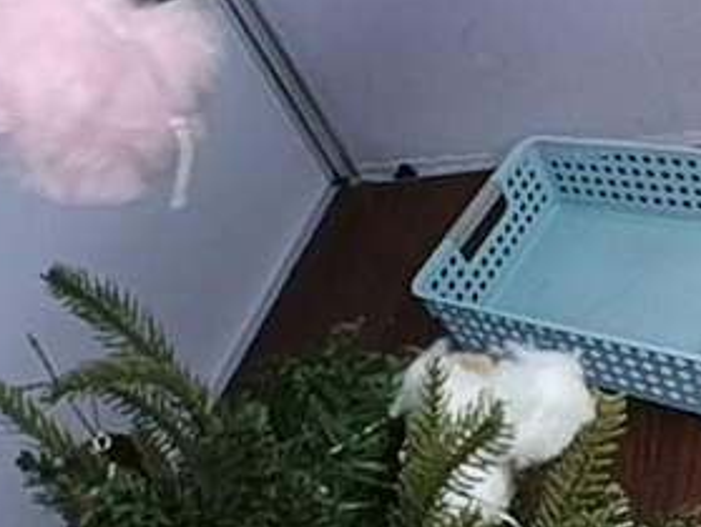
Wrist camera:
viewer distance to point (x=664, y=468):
570 millimetres
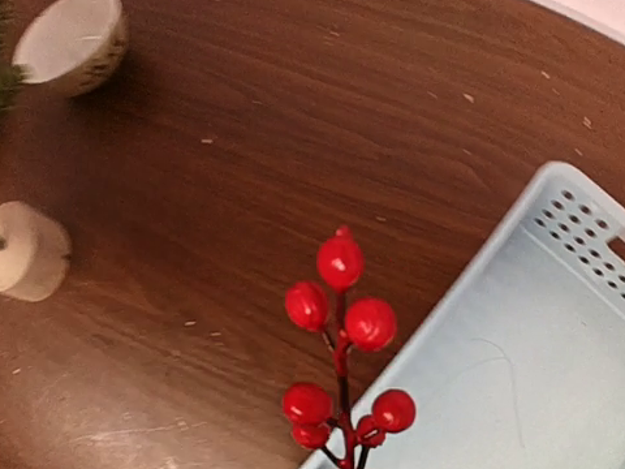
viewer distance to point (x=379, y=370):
294 millimetres
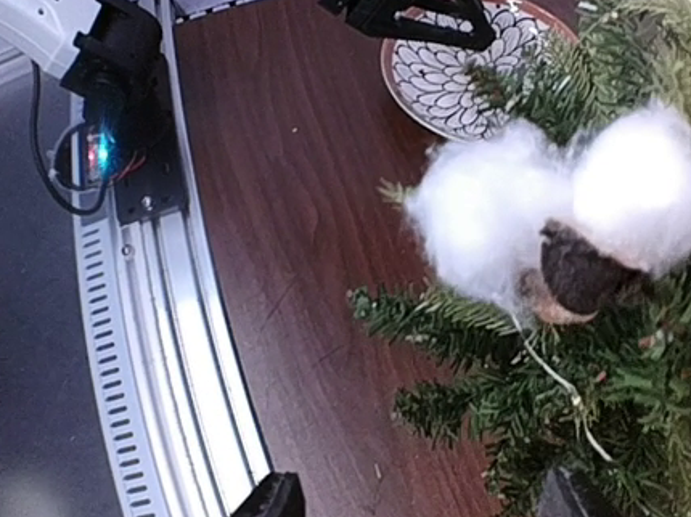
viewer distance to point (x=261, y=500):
86 millimetres
